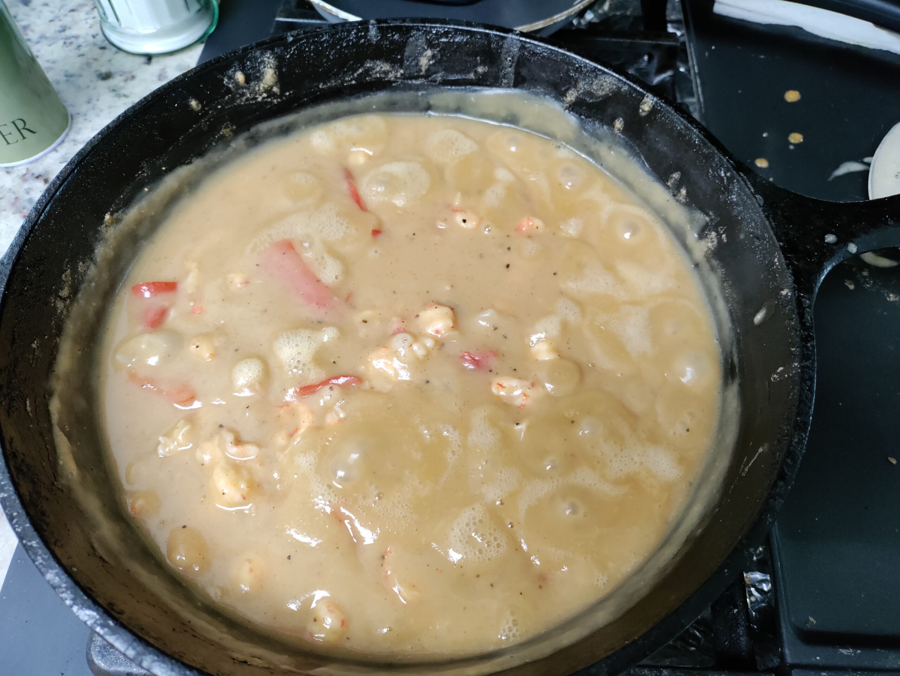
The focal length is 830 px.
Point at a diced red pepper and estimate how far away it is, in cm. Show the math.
Pixel: (299, 277)
Endpoints: (269, 247), (330, 311)
Apparent span = sqrt((330 - 269)^2 + (311 - 247)^2) = 88 px
Physical span: about 3.7 cm
Depth = focal length * physical span / apparent span = 830 * 3.7 / 88 = 34.9 cm
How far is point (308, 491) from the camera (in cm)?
30.3
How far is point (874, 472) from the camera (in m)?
0.32
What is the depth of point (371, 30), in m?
0.36
